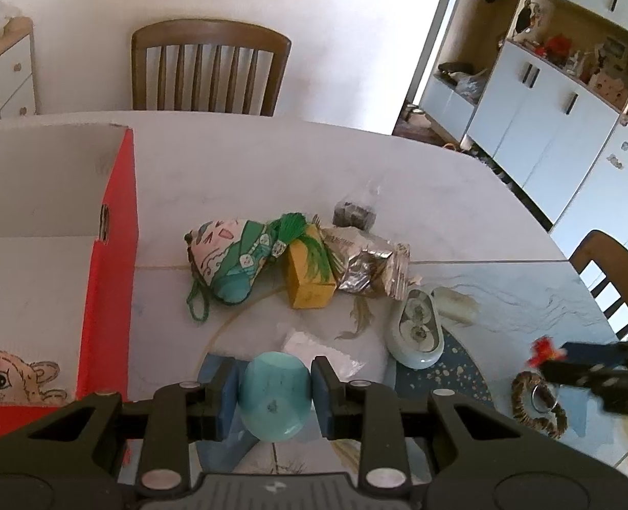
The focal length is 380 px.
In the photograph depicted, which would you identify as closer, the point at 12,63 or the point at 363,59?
the point at 12,63

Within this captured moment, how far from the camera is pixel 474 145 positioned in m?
2.52

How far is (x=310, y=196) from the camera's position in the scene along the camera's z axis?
1.370 feet

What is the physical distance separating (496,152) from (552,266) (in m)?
2.12

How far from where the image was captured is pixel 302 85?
1.18 metres

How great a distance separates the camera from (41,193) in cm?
24.8

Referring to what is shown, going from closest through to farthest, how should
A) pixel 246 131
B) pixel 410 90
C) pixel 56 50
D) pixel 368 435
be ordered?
pixel 368 435, pixel 246 131, pixel 56 50, pixel 410 90

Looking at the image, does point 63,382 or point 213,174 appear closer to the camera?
point 63,382

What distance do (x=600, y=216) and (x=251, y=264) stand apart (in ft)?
6.73

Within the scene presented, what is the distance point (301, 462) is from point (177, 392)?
0.16m

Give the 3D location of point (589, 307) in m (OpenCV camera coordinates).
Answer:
(0.393, 0.066, 0.436)

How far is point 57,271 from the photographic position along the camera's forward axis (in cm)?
25.7

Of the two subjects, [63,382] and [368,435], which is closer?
[368,435]

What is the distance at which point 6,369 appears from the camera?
0.518 ft

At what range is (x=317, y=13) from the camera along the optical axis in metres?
1.01

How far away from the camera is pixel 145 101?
94.6 centimetres

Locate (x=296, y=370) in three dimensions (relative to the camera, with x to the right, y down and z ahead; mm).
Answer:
(-6, 43, 139)

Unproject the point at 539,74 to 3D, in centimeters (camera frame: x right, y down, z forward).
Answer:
(137.6, -108.2, 181.5)

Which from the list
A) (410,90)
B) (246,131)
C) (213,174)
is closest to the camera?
(213,174)

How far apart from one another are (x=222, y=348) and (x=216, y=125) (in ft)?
1.11

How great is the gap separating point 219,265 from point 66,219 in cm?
14.3

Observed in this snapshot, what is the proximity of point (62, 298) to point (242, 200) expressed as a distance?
203 mm

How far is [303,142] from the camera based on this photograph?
50.5cm
